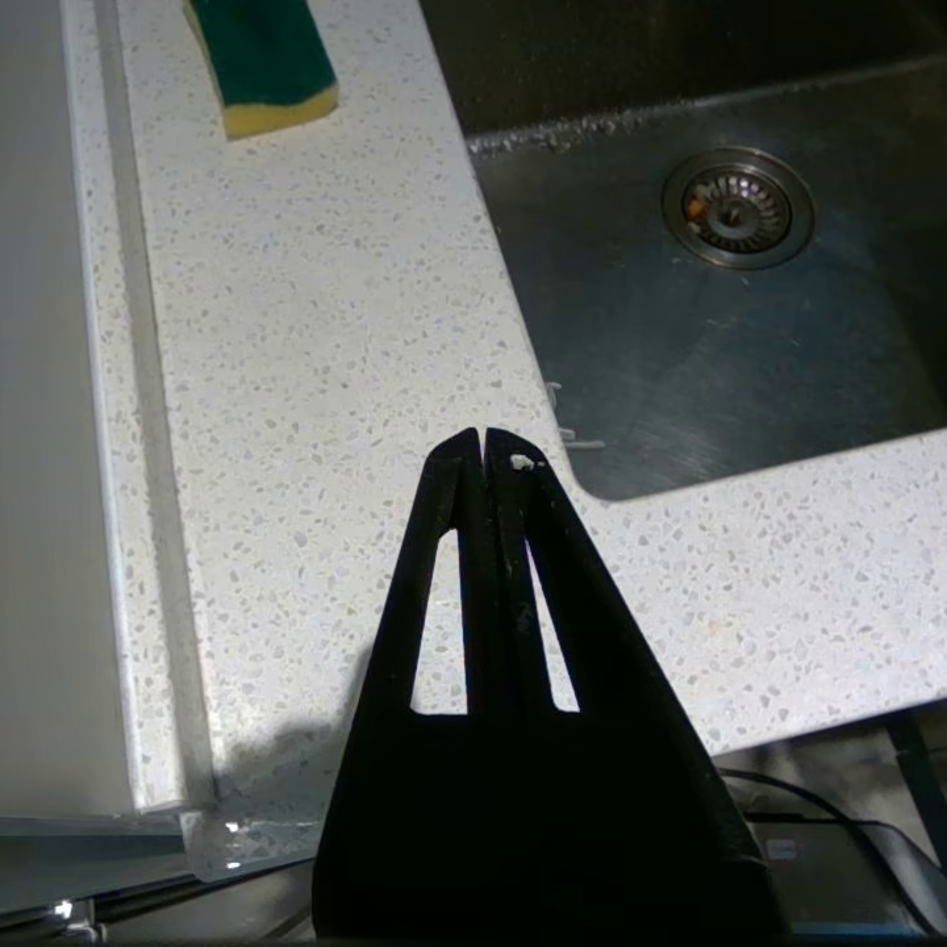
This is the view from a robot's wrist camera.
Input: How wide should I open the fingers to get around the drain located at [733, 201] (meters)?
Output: 0.11 m.
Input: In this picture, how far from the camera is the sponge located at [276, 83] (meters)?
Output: 0.38 m.
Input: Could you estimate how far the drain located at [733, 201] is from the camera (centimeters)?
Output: 66 cm.
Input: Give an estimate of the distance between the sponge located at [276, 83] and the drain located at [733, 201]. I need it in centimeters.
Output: 41 cm.
